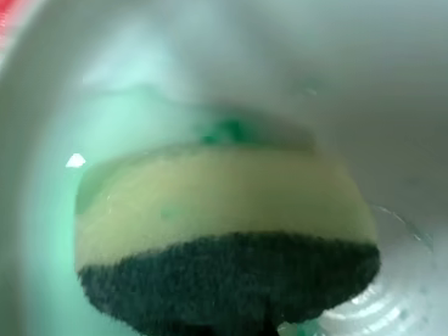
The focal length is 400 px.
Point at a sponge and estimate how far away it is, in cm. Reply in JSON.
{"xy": [227, 234], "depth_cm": 8.7}
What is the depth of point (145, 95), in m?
0.082
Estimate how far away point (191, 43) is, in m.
0.079
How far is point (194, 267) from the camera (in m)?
0.088
